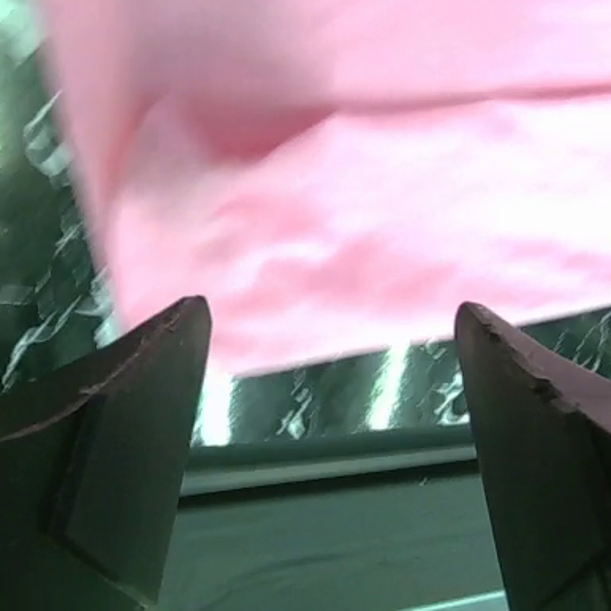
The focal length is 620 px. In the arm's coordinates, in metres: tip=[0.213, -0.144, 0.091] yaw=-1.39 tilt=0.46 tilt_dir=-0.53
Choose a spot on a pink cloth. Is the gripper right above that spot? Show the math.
Pink cloth: pixel (380, 87)
Spot straight below the gripper: (267, 187)
Gap right in the image ≈ 0.040 m
Gap up in the image ≈ 0.031 m
Image right, in the arm's axes = (cos(yaw), sin(yaw)) = (cos(-1.39), sin(-1.39)) = (0.180, -0.984)
Image up, in the arm's axes = (-sin(yaw), cos(yaw)) = (0.984, 0.180)
Move = gap right * image right + gap up * image up = 0.040 * (0.180, -0.984) + 0.031 * (0.984, 0.180) = (0.038, -0.034) m
New position = tip + move = (0.213, -0.144) + (0.038, -0.034) = (0.251, -0.178) m
Distance to move = sqrt(0.038^2 + (-0.034)^2) = 0.051 m
Lined up (within 0.02 m)? 0.051 >= 0.02, so no
